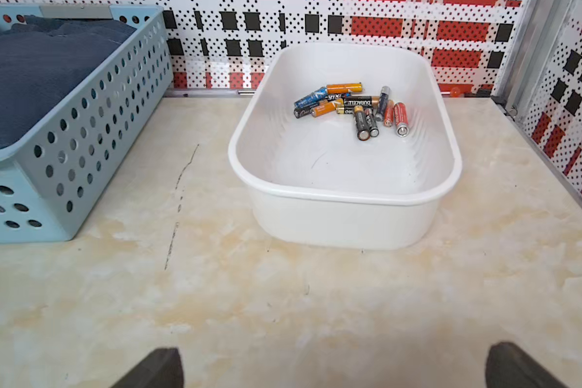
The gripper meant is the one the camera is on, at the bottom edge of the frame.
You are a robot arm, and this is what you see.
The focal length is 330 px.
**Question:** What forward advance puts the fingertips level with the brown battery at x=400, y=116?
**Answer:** 31.0 cm along the approach axis.

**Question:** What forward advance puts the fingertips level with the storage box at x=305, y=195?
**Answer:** 12.3 cm along the approach axis.

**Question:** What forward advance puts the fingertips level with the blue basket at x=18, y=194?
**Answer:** 12.5 cm along the approach axis.

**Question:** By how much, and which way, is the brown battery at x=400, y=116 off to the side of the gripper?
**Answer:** About 7.8 cm right.

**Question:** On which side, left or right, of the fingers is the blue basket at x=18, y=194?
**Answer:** From what I can see, left.

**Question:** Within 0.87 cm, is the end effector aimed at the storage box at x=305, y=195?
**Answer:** no

